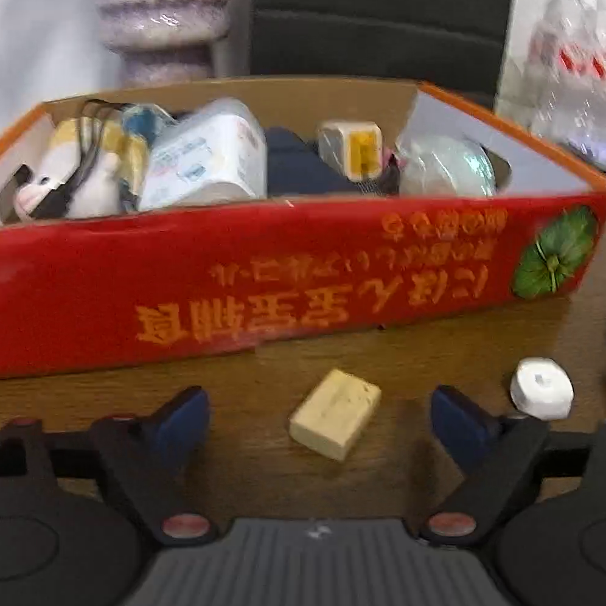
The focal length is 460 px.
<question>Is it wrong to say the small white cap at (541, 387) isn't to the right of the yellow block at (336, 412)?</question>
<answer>yes</answer>
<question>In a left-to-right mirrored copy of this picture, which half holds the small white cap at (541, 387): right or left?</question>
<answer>left</answer>
